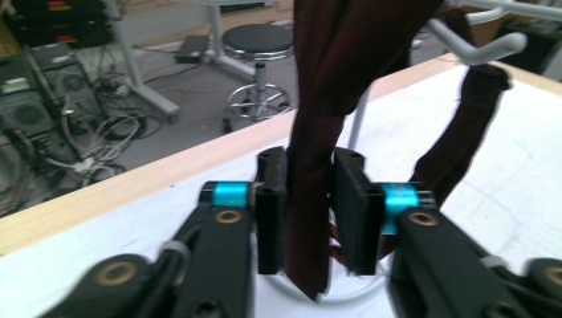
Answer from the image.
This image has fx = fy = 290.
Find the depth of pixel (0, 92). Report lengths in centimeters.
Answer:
The camera is 100.5 centimeters from pixel (0, 92).
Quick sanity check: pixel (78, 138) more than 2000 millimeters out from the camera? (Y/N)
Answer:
N.
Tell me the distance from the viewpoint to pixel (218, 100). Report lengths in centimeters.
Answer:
Roughly 171.4 centimeters from the viewpoint.
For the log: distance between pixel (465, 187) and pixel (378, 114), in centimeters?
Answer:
approx 15.7 centimeters
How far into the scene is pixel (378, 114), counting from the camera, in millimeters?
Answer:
Approximately 424 millimeters.
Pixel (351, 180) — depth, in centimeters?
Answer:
Maybe 8.6 centimeters.
